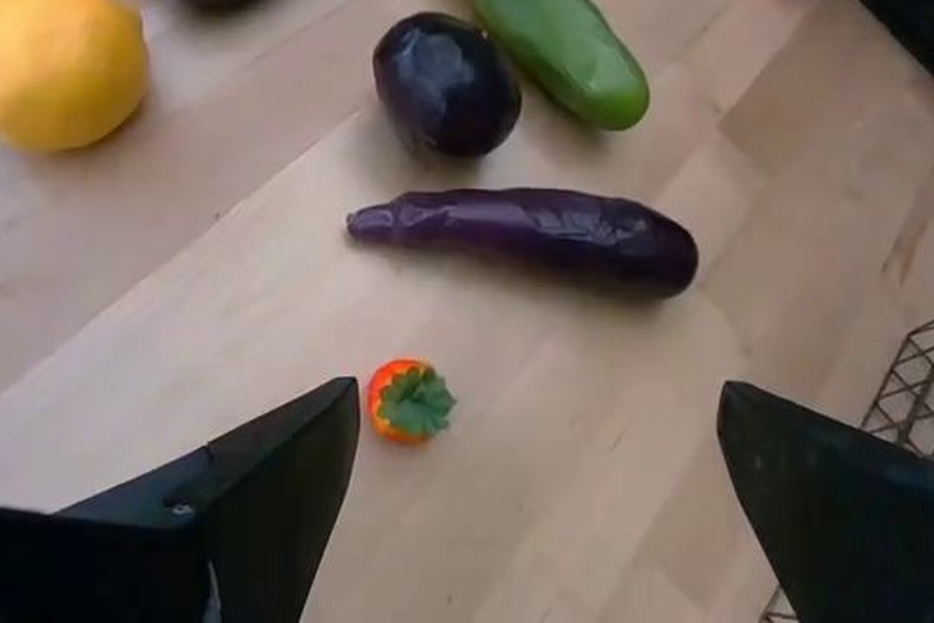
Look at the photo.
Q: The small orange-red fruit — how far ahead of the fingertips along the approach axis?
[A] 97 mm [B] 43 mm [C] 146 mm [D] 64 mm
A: [A] 97 mm
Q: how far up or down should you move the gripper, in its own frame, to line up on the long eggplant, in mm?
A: 2 mm up
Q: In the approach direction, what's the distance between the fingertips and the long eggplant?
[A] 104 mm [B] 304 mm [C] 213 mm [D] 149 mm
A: [D] 149 mm
